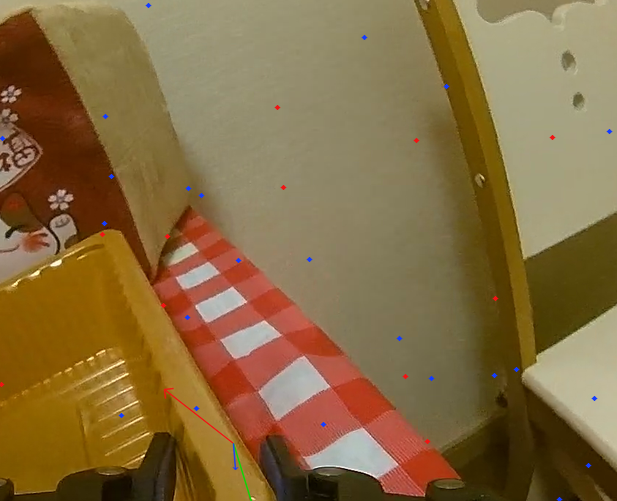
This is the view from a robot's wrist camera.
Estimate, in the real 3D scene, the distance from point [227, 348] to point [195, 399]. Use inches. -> About 5.9 inches.
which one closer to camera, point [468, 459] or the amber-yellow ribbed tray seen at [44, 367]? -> The amber-yellow ribbed tray seen at [44, 367].
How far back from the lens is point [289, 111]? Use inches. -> About 27.5 inches.
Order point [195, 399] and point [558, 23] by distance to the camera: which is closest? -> Point [195, 399].
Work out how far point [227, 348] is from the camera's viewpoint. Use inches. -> About 11.1 inches.
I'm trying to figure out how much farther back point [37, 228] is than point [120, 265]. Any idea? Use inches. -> About 3.8 inches.
